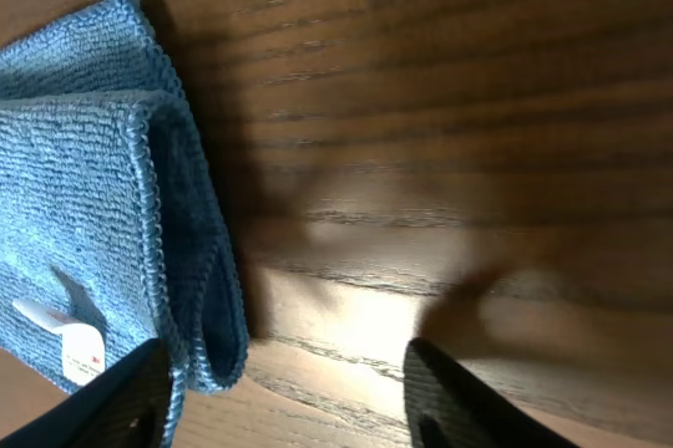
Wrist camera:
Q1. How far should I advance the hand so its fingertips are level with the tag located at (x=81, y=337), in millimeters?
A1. approx. 25 mm

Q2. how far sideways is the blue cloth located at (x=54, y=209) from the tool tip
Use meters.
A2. left by 0.058 m

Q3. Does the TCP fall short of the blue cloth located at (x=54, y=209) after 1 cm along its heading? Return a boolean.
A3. true

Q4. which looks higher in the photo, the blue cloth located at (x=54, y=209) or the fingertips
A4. the blue cloth located at (x=54, y=209)

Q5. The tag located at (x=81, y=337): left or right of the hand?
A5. left

